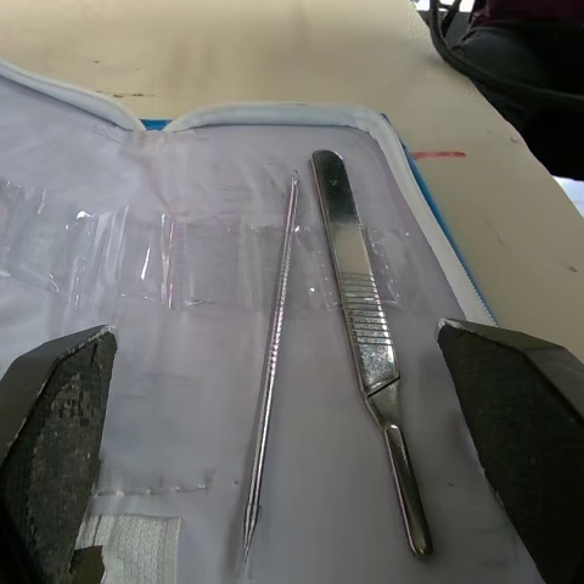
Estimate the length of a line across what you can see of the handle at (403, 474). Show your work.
Actual size ≈ 2.2 cm
Edges: (392, 424), (423, 556)
Size in the image = √((423 - 392)² + (556 - 424)²) = 136 px
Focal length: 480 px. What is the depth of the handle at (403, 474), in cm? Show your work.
Distance = focal length × actual size / size in the image = 480 × 2.2 / 136 = 7.8 cm
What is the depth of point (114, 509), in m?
0.081
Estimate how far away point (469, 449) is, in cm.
8.8
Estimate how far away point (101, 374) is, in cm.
8.9
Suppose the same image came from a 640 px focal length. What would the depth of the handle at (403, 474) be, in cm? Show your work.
Distance = focal length × actual size / size in the image = 640 × 2.2 / 136 = 10.4 cm
